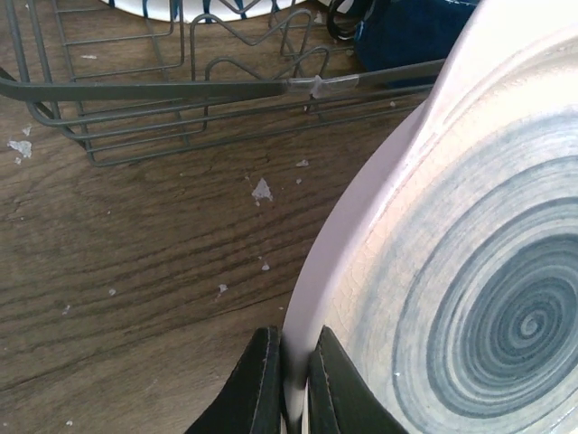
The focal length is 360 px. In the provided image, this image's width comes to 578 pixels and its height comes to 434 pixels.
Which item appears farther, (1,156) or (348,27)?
(348,27)

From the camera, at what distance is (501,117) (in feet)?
0.364

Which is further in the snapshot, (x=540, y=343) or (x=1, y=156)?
(x=1, y=156)

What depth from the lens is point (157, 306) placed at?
0.225 m

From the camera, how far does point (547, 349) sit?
137 millimetres

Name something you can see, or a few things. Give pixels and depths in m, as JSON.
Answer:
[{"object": "mug", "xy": [406, 31], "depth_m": 0.273}, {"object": "plate", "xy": [470, 297], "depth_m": 0.120}]

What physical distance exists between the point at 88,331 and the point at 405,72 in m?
0.239

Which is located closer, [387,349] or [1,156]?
[387,349]

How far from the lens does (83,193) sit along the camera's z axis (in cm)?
23.5

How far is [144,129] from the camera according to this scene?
10.23 inches

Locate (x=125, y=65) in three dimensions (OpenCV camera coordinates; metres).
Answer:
(-0.130, -0.121, 0.274)

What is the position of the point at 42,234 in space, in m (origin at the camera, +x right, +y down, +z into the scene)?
(-0.158, 0.009, 0.221)

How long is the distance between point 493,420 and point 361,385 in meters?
0.108

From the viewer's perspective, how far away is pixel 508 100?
0.359ft

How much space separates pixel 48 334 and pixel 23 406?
0.124 ft

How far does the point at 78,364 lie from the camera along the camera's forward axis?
0.669 ft

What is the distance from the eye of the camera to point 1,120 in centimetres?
23.6

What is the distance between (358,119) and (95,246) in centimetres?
23.2
